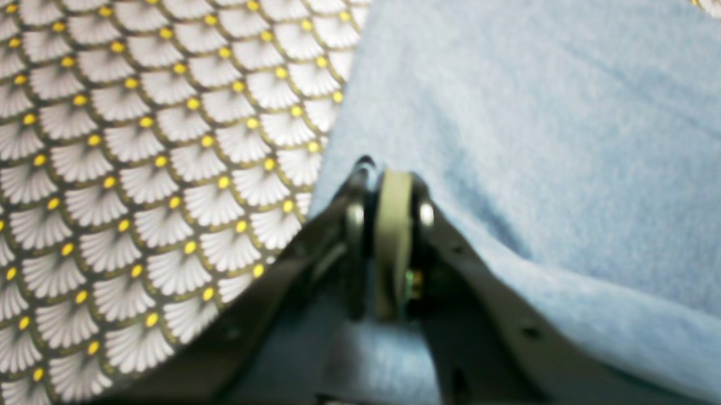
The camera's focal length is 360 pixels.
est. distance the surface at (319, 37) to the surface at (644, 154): 232 mm
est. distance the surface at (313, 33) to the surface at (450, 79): 95 mm
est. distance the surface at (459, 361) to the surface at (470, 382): 7 mm
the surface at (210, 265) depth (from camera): 195 mm
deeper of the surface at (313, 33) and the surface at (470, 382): the surface at (313, 33)
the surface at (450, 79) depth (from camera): 236 mm
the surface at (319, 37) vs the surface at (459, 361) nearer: the surface at (459, 361)
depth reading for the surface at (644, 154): 233 mm
